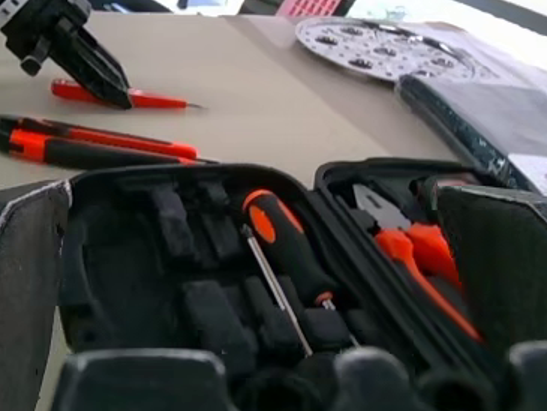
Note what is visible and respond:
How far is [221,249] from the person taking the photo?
1.010ft

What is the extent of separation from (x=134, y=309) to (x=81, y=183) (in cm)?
8.3

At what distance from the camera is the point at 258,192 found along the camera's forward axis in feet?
1.122

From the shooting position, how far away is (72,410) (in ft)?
0.147

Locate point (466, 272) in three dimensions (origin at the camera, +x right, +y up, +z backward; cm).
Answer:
(3.0, -1.0, -9.5)

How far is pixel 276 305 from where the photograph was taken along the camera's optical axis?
27.9 centimetres

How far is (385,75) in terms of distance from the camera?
2.067 feet

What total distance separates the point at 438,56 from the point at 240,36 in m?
0.243

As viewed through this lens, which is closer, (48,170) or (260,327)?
(260,327)

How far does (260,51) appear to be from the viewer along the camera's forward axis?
662mm

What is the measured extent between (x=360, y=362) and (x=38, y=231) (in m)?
0.052

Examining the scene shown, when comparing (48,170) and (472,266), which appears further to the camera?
(48,170)

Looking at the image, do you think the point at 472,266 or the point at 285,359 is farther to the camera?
the point at 285,359

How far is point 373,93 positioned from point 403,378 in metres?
0.593

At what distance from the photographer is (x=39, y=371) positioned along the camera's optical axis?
7.9 centimetres

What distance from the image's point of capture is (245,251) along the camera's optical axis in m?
0.312

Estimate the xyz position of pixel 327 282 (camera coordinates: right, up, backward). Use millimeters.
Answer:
(25, -36, -284)

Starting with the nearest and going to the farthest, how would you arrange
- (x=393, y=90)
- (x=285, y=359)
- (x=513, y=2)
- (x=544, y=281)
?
(x=544, y=281), (x=285, y=359), (x=393, y=90), (x=513, y=2)

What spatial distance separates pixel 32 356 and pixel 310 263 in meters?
0.224

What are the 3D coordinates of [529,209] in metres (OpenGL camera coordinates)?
(0.032, 0.000, -0.079)

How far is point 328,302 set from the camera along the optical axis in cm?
28.4

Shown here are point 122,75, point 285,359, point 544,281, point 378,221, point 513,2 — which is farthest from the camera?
point 513,2

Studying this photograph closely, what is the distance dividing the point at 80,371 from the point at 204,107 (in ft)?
1.526
